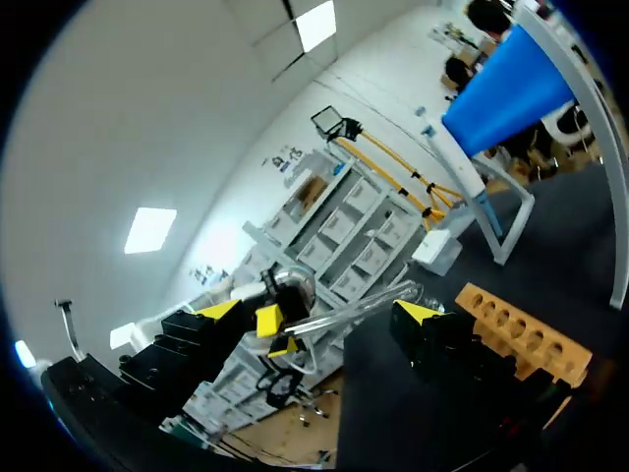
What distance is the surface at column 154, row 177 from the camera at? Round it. It's 1.5m away.
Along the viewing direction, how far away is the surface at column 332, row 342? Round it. That's 1.9m.
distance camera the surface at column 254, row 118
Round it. I'd estimate 2.1m.
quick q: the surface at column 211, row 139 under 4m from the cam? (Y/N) Y
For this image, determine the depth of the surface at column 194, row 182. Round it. Estimated at 2.0m.
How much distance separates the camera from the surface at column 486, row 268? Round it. It's about 0.3m away.
